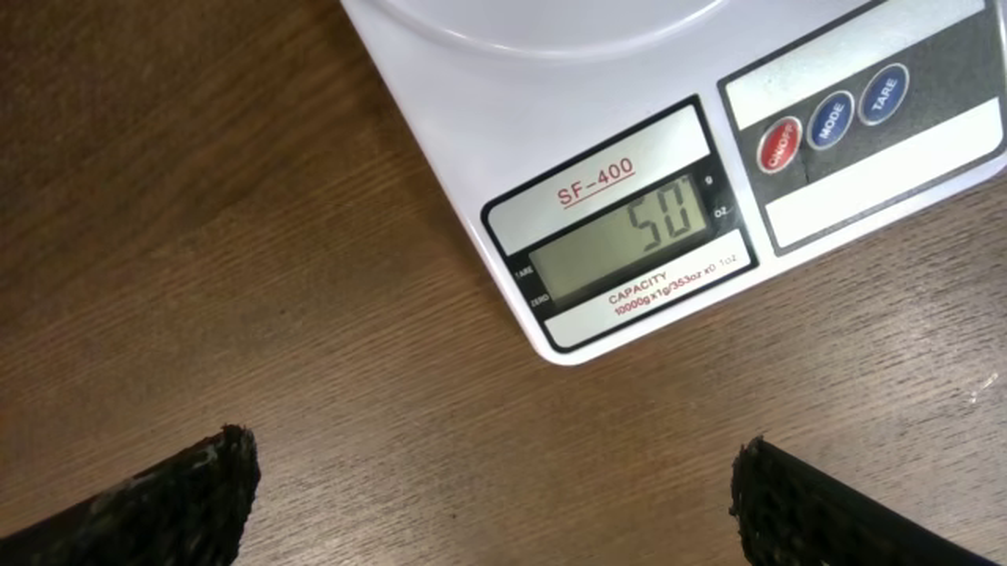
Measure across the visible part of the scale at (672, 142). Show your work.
Actual size ~ 15.5 cm
Opposite edges: (441, 182), (977, 182)
Apparent size = 977 - 441 = 536 px
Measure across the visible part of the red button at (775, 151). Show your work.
Actual size ~ 1.6 cm
Opposite edges: (765, 170), (796, 118)
Apparent size = sqrt((796 - 765)**2 + (170 - 118)**2) = 61 px
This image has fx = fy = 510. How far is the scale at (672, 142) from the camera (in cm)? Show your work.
Depth = focal length * actual size / apparent size = 510 * 15.5 / 536 = 14.7 cm
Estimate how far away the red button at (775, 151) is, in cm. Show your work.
Depth = focal length * actual size / apparent size = 510 * 1.6 / 61 = 13.4 cm
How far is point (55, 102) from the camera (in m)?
0.170
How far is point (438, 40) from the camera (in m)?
0.133
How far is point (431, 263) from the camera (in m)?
0.178
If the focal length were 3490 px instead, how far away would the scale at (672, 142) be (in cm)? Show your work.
Depth = focal length * actual size / apparent size = 3490 * 15.5 / 536 = 100.9 cm
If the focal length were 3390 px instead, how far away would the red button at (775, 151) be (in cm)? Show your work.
Depth = focal length * actual size / apparent size = 3390 * 1.6 / 61 = 88.9 cm
